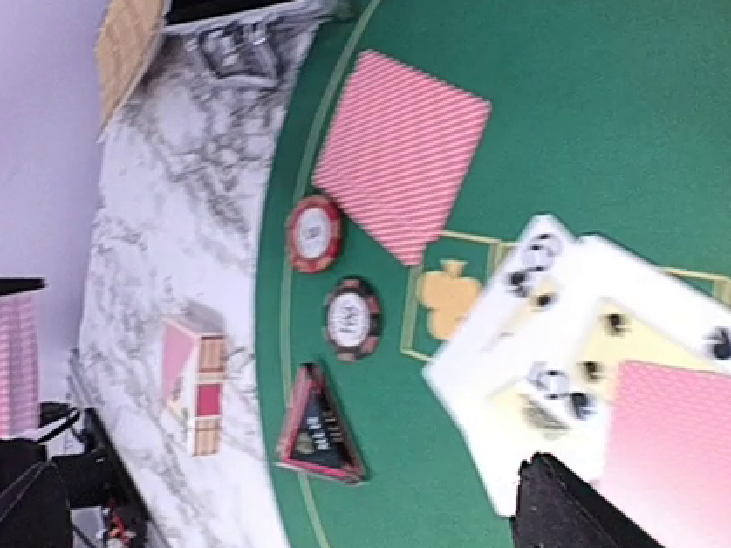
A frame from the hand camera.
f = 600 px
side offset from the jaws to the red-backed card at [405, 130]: 5 centimetres right.
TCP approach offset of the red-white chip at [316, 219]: 21 centimetres.
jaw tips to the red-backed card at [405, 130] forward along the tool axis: 19 centimetres.
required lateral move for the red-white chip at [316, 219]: Right.
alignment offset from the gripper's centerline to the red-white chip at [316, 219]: 1 centimetre right, 6 centimetres down.
